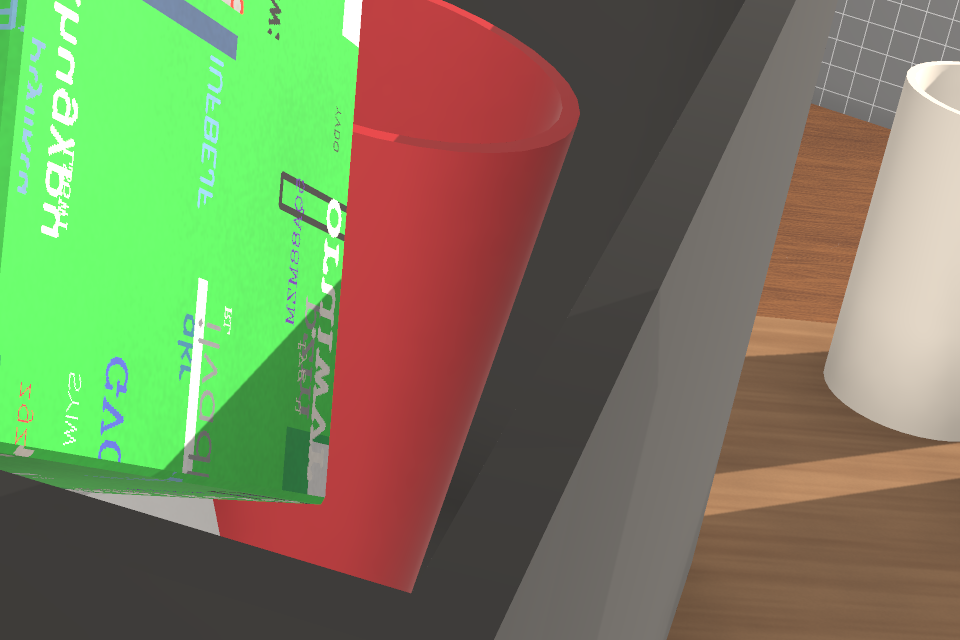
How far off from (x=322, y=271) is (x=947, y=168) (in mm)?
441

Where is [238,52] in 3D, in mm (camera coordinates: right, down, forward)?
(-25, -27, 203)

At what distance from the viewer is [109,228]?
17.8 centimetres

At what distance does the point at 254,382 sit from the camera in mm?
208

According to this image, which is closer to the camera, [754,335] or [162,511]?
[162,511]

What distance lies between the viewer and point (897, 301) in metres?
0.655

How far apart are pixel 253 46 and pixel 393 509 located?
0.445ft

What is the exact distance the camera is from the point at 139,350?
184 millimetres

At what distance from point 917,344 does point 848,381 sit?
3.2 cm

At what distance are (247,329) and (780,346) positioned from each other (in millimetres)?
523

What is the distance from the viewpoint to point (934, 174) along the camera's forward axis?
0.635 m

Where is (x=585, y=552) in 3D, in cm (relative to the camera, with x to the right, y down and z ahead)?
(1.1, 2.4, 20.2)

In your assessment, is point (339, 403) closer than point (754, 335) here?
Yes

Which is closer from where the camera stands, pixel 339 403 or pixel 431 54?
pixel 339 403

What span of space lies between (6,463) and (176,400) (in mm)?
18

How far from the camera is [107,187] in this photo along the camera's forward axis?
0.177 metres

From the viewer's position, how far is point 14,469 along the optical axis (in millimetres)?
191

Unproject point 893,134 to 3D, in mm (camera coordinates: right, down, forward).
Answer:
(136, -61, 654)

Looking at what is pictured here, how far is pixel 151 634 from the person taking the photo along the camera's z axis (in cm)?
14.6

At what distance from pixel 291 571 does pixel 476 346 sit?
17.4 cm

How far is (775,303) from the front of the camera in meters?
2.404

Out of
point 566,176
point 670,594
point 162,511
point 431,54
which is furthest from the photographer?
point 566,176

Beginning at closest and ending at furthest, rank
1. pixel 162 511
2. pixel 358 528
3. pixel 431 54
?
1. pixel 162 511
2. pixel 358 528
3. pixel 431 54
